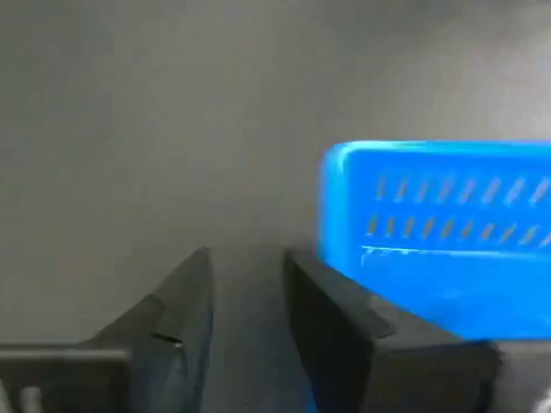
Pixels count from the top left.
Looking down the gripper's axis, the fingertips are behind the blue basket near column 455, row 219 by 25 mm.
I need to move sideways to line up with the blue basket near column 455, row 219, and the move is 71 mm to the right.
